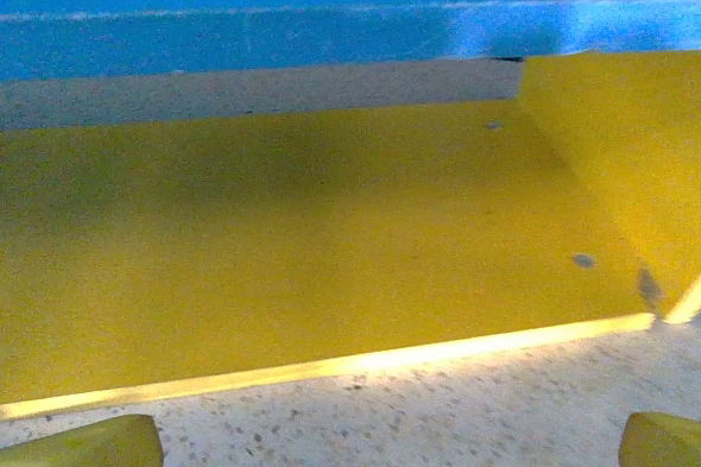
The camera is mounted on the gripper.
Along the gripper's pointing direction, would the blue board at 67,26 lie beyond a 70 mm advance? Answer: nope
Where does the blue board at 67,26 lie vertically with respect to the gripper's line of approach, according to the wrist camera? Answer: up by 74 mm
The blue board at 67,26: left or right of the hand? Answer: left
